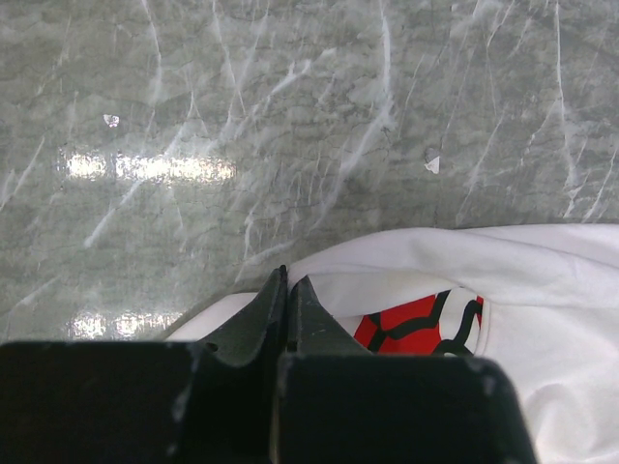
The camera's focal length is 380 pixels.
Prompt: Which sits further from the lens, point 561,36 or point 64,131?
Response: Point 561,36.

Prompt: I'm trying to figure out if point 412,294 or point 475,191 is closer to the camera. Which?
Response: Point 412,294.

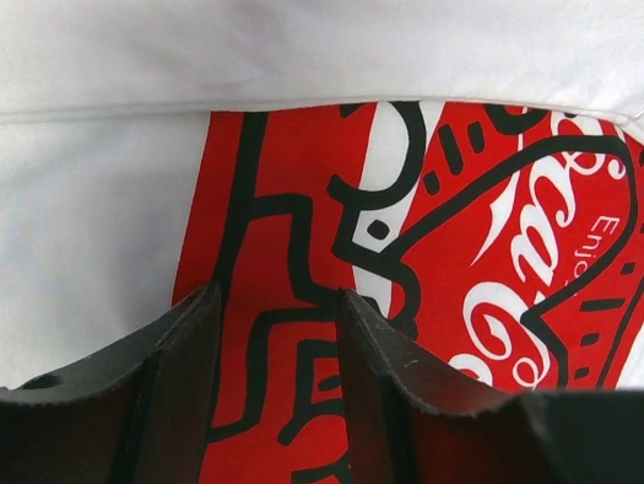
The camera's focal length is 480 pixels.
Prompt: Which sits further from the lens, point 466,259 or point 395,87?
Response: Point 466,259.

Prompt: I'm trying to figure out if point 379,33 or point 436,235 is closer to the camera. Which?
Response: Point 379,33.

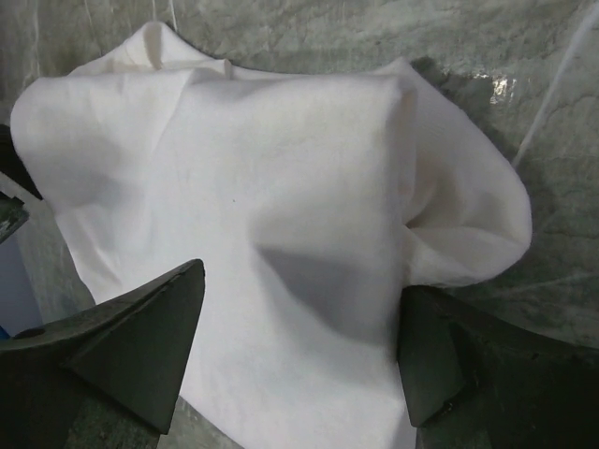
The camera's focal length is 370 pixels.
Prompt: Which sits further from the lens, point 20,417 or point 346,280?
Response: Point 346,280.

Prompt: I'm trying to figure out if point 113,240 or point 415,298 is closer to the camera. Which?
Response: Point 415,298.

